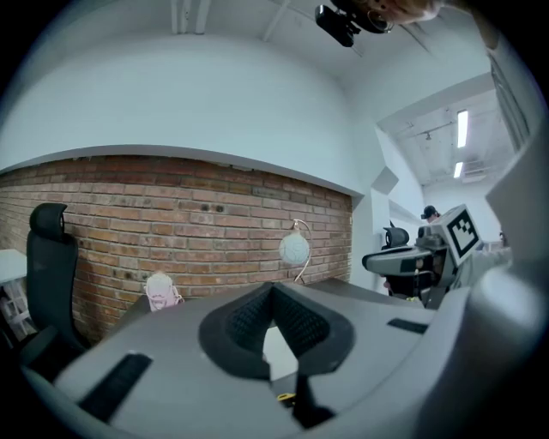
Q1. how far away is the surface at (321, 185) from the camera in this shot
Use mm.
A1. 834 millimeters

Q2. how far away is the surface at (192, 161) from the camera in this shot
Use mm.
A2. 556 millimeters

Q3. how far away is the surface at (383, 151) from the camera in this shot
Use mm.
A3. 788 millimeters

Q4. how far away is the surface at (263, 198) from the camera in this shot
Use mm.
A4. 710 millimeters

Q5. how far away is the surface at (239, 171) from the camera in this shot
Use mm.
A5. 660 millimeters

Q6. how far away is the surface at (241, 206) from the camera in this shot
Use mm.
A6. 653 millimeters

